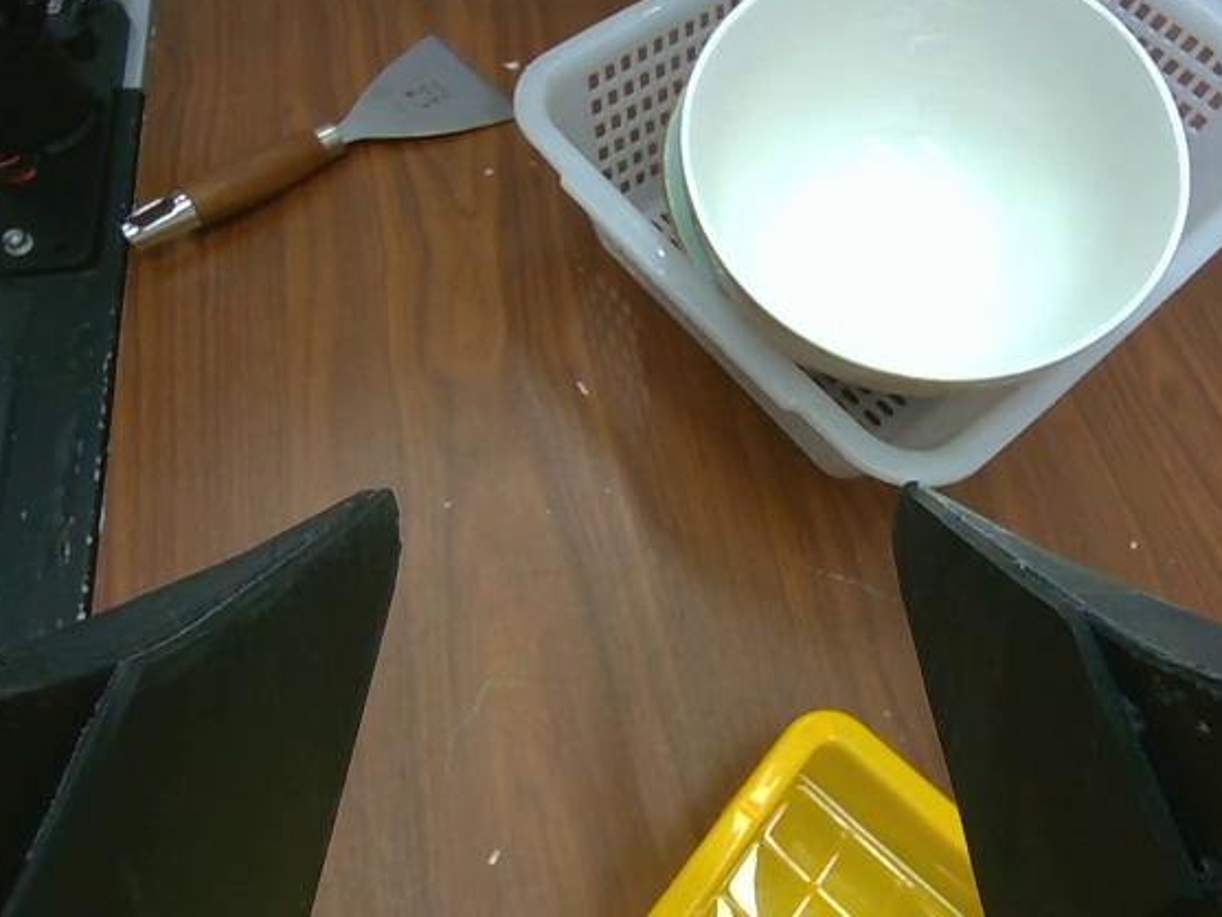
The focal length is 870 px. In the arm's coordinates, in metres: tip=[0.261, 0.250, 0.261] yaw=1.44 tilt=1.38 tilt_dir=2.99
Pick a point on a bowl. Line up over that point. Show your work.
Bowl: at (931, 152)
Going straight down, the gripper lands at: (597, 727)
Offset right in the picture ≈ 0.134 m
Offset up in the picture ≈ 0.219 m
Picture right, in the arm's axes = (cos(yaw), sin(yaw)) = (cos(1.44), sin(1.44)) = (0.130, 0.991)
Picture up, in the arm's axes = (-sin(yaw), cos(yaw)) = (-0.991, 0.130)
Move = offset right × picture right + offset up × picture up = 0.134 × (0.130, 0.991) + 0.219 × (-0.991, 0.130) = (-0.200, 0.161) m
Goal = tip + move = (0.261, 0.250) + (-0.200, 0.161) = (0.061, 0.411) m
Distance to move = √((-0.200)² + 0.161²) = 0.257 m
Lined up before moving (within 0.02 m)? 0.257 ≥ 0.02, so no
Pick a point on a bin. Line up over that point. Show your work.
Bin: at (593, 108)
Going straight down, the gripper lands at: (597, 727)
Offset right in the picture ≈ -0.014 m
Offset up in the picture ≈ 0.273 m
Picture right, in the arm's axes = (cos(yaw), sin(yaw)) = (cos(1.44), sin(1.44)) = (0.130, 0.991)
Picture up, in the arm's axes = (-sin(yaw), cos(yaw)) = (-0.991, 0.130)
Move = offset right × picture right + offset up × picture up = -0.014 × (0.130, 0.991) + 0.273 × (-0.991, 0.130) = (-0.272, 0.022) m
Goal = tip + move = (0.261, 0.250) + (-0.272, 0.022) = (-0.011, 0.272) m
Distance to move = √((-0.272)² + 0.022²) = 0.273 m
Lined up before moving (within 0.02 m)? 0.273 ≥ 0.02, so no
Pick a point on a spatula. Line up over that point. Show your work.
Spatula: at (308, 137)
Going straight down, the gripper lands at: (597, 727)
Offset right in the picture ≈ -0.171 m
Offset up in the picture ≈ 0.302 m
Picture right, in the arm's axes = (cos(yaw), sin(yaw)) = (cos(1.44), sin(1.44)) = (0.130, 0.991)
Picture up, in the arm's axes = (-sin(yaw), cos(yaw)) = (-0.991, 0.130)
Move = offset right × picture right + offset up × picture up = -0.171 × (0.130, 0.991) + 0.302 × (-0.991, 0.130) = (-0.322, -0.130) m
Goal = tip + move = (0.261, 0.250) + (-0.322, -0.130) = (-0.061, 0.120) m
Distance to move = √((-0.322)² + (-0.130)²) = 0.347 m
Lined up before moving (within 0.02 m)? 0.347 ≥ 0.02, so no
